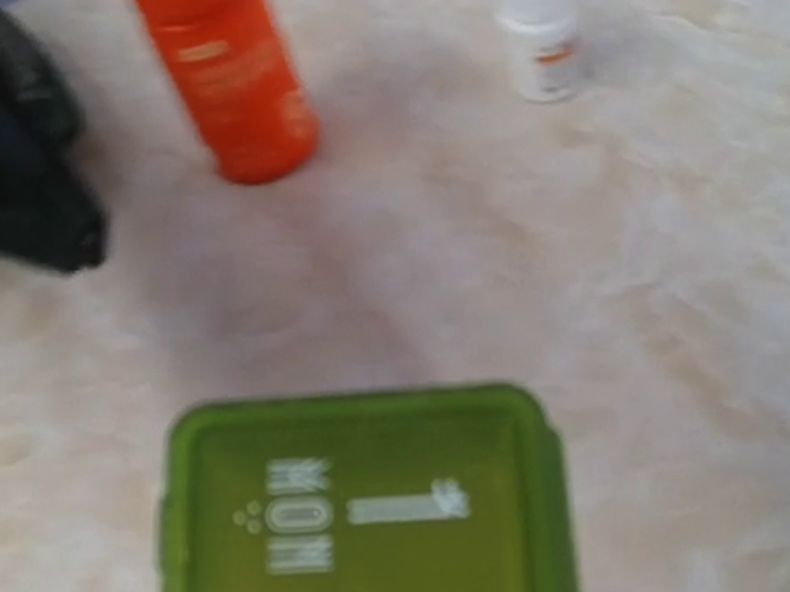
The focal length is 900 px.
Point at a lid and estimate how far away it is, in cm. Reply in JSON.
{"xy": [363, 529], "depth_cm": 8.7}
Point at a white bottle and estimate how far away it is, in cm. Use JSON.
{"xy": [555, 80], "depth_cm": 37.6}
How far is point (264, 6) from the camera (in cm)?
34.4
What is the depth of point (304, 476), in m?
0.090
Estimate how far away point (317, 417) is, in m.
0.093
